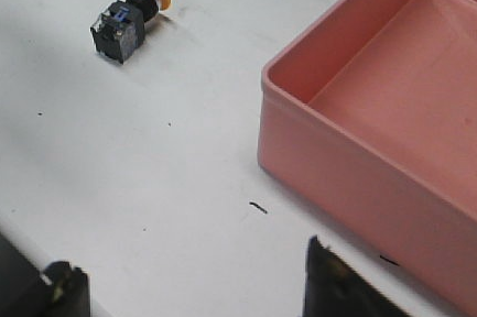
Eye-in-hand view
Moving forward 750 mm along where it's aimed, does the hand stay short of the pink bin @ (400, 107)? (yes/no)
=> No
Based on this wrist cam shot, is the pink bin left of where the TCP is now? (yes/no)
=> No
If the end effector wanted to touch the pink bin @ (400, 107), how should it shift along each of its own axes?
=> Right 177 mm, down 57 mm and forward 344 mm
